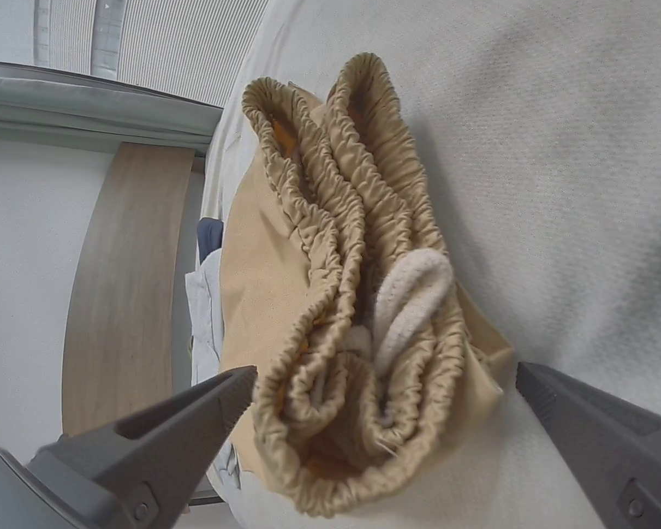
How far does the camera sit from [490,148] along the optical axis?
0.08m

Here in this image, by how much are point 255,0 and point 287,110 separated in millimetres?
1207

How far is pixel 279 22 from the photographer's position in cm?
42.9

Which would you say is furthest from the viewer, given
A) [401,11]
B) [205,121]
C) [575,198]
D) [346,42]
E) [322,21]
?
[205,121]

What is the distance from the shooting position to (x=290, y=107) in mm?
103

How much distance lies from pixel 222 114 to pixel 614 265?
1.47 m

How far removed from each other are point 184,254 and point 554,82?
4.097ft

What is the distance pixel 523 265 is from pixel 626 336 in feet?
0.11

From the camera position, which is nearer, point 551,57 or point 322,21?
point 551,57

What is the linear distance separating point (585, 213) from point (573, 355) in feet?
0.12

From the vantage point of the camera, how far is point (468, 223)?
86 millimetres

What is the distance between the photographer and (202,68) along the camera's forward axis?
1.05 meters

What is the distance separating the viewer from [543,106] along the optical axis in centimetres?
5.9

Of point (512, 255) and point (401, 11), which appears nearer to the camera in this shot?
point (512, 255)

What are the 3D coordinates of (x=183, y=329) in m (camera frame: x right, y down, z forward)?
(-0.534, 0.239, 0.996)

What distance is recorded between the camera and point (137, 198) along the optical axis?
1124mm

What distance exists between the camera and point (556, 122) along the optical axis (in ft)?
0.18

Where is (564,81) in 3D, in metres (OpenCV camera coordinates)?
(0.064, -0.051, 0.051)

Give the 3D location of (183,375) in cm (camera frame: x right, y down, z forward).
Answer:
(-51.3, 38.4, 92.6)

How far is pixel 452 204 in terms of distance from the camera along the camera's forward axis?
3.61 inches

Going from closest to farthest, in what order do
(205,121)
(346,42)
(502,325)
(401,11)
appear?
(502,325) → (401,11) → (346,42) → (205,121)

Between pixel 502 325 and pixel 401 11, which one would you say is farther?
pixel 401 11

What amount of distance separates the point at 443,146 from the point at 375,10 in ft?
0.45
